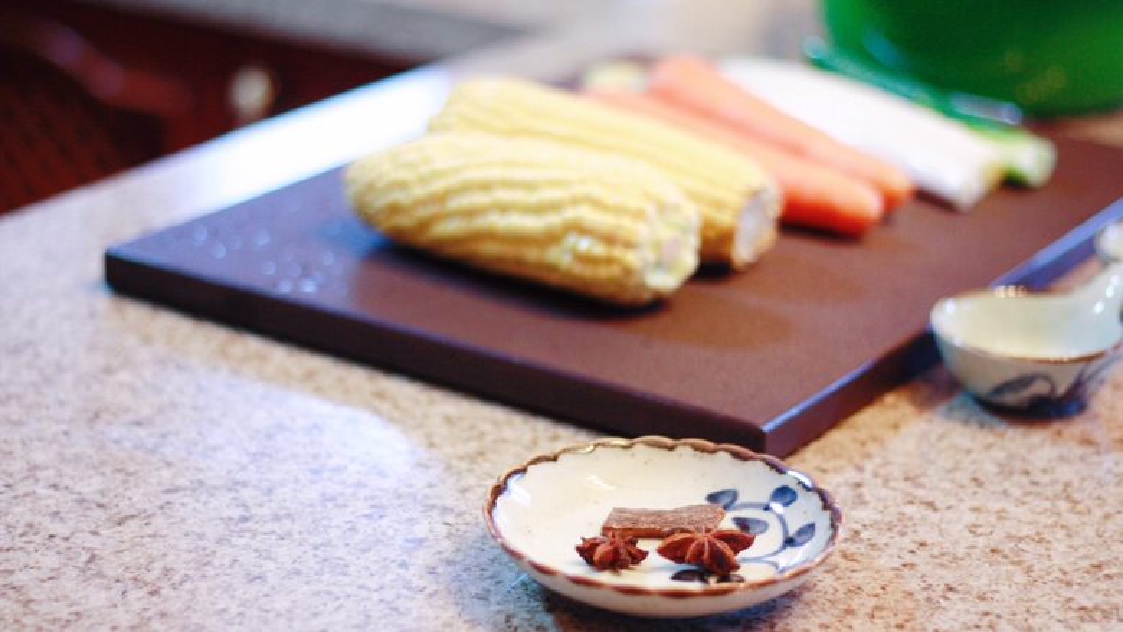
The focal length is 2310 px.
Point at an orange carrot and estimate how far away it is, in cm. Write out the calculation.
Position in the image: (792, 172)
Opposite edges: (588, 94), (876, 220)
Size in pixels = √((876 - 588)² + (220 - 94)²) = 314 px
Actual size ≈ 13.1 cm
Depth = focal length × actual size / size in pixels = 2310 × 13.1 / 314 = 96.4 cm
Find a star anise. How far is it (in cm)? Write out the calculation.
Position in the image: (707, 549)
Opposite edges: (655, 550), (752, 543)
Size in pixels = √((752 - 655)² + (550 - 543)²) = 97 px
Actual size ≈ 2.9 cm
Depth = focal length × actual size / size in pixels = 2310 × 2.9 / 97 = 69.1 cm
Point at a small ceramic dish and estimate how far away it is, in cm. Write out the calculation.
Position in the image: (663, 482)
Opposite edges: (484, 511), (838, 531)
Size in pixels = √((838 - 484)² + (531 - 511)²) = 355 px
Actual size ≈ 10.8 cm
Depth = focal length × actual size / size in pixels = 2310 × 10.8 / 355 = 70.3 cm
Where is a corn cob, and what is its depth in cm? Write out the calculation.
Position in the image: (533, 213)
Opposite edges: (346, 176), (697, 245)
Size in pixels = √((697 - 346)² + (245 - 176)²) = 358 px
Actual size ≈ 13.4 cm
Depth = focal length × actual size / size in pixels = 2310 × 13.4 / 358 = 86.5 cm
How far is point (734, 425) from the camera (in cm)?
78.0
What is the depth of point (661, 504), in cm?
72.0
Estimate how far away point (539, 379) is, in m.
0.817
